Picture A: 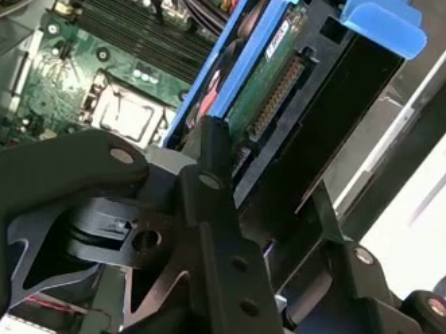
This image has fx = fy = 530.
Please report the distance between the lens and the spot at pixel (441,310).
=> about 11.5 centimetres
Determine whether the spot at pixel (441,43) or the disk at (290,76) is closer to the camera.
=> the disk at (290,76)
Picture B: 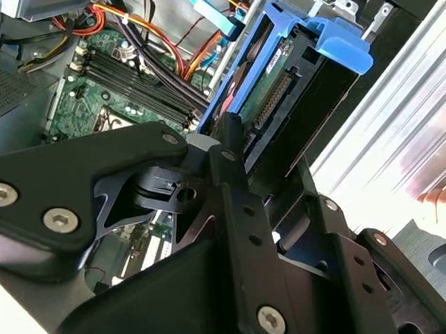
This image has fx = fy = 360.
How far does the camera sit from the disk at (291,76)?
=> about 12.6 centimetres
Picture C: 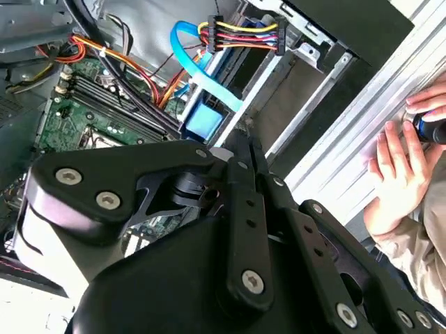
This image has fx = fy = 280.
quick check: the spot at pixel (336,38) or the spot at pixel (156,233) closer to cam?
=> the spot at pixel (336,38)
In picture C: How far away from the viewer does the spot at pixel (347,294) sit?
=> about 7.3 centimetres
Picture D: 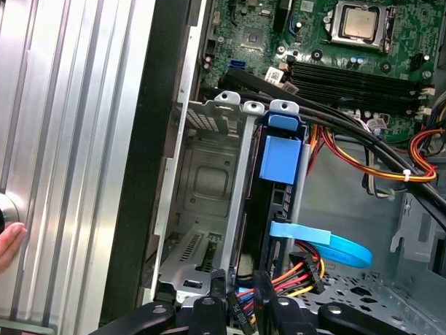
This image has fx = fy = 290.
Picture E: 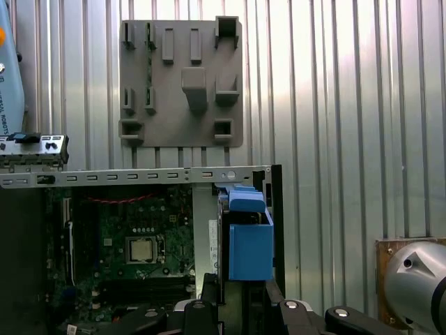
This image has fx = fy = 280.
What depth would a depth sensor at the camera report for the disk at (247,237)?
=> about 12.5 centimetres
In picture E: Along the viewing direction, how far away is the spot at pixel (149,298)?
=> about 44.8 centimetres
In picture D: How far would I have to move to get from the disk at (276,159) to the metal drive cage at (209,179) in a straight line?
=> about 16.6 centimetres
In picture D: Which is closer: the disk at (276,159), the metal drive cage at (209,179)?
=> the disk
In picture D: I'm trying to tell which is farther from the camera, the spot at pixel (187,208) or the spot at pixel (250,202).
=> the spot at pixel (187,208)
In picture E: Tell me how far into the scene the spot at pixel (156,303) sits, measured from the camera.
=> about 44.7 centimetres
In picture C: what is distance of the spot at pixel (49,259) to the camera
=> about 7.3 centimetres
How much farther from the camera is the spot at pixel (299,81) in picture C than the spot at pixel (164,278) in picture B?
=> 22.6 centimetres
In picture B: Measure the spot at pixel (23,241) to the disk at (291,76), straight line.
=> about 9.9 centimetres
